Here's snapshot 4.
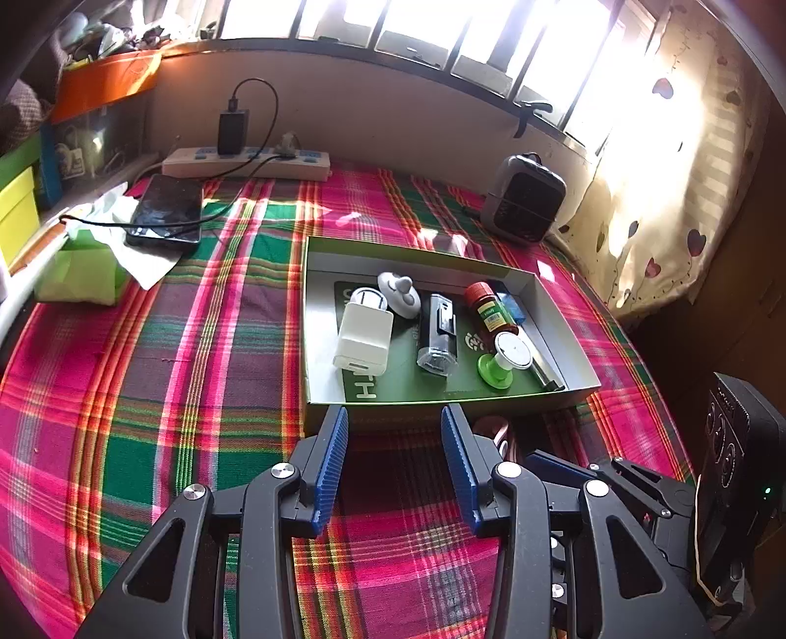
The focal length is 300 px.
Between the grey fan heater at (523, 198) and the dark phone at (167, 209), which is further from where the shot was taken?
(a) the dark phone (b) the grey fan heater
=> b
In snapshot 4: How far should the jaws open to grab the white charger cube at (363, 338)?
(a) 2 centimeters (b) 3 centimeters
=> b
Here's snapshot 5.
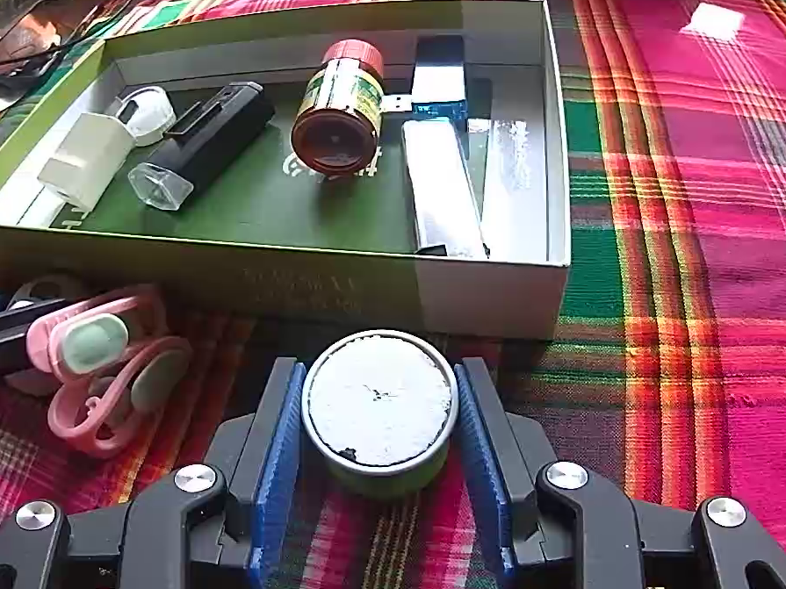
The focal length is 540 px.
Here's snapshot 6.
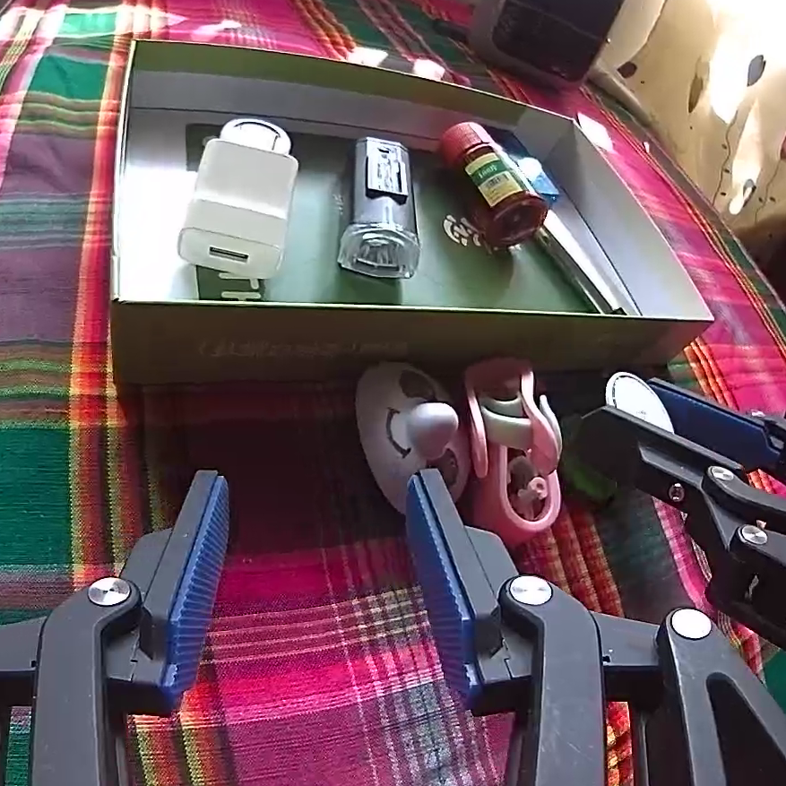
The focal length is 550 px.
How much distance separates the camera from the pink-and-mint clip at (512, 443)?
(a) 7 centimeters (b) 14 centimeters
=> b
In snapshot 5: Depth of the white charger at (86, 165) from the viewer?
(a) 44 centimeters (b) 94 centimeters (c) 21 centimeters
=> c
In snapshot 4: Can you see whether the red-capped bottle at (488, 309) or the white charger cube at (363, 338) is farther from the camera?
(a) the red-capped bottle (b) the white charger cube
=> a
